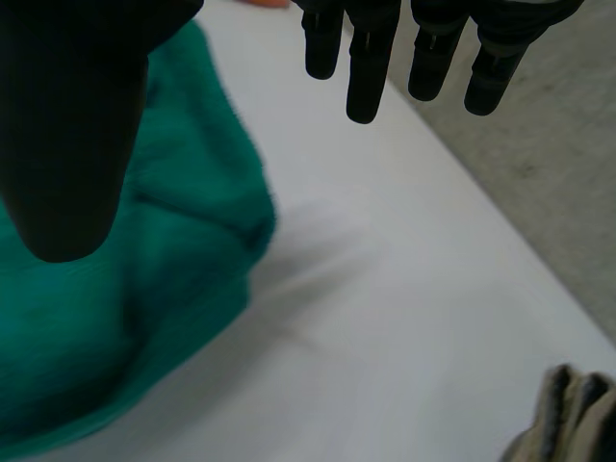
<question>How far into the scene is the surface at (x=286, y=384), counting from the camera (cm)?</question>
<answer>about 24.1 centimetres</answer>
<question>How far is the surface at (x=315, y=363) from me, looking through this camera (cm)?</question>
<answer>about 26.0 centimetres</answer>
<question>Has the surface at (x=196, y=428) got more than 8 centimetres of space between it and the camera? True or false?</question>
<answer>true</answer>
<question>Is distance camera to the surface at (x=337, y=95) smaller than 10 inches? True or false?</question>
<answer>false</answer>
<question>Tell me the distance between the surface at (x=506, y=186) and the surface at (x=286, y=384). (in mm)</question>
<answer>about 533 millimetres</answer>
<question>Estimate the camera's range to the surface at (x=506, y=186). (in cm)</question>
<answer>about 61.4 centimetres</answer>
